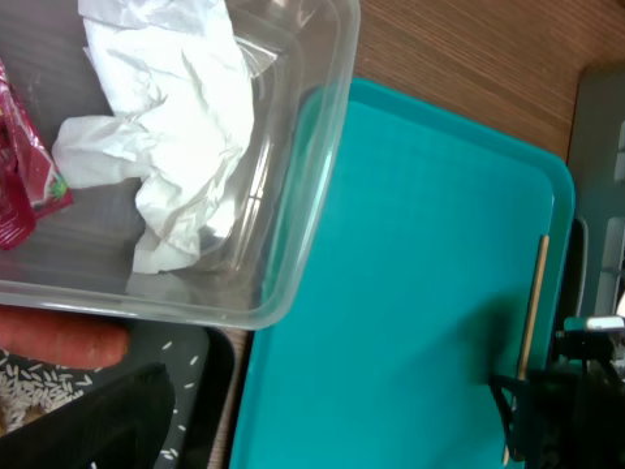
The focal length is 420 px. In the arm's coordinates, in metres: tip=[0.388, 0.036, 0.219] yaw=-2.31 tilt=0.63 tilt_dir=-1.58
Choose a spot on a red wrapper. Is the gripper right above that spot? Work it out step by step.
Red wrapper: at (13, 190)
Where the gripper would land: (219, 267)
Error right in the picture ≈ -0.105 m
Error up in the picture ≈ 0.048 m
Picture right, in the arm's axes = (cos(yaw), sin(yaw)) = (cos(-2.31), sin(-2.31)) = (-0.674, -0.739)
Picture up, in the arm's axes = (-sin(yaw), cos(yaw)) = (0.739, -0.674)
Move = error right × picture right + error up × picture up = -0.105 × (-0.674, -0.739) + 0.048 × (0.739, -0.674) = (0.106, 0.045) m
New position = tip + move = (0.388, 0.036) + (0.106, 0.045) = (0.494, 0.081) m
Length of the move = √(0.106² + 0.045²) = 0.115 m
Lined up (within 0.02 m)? 0.115 ≥ 0.02, so no
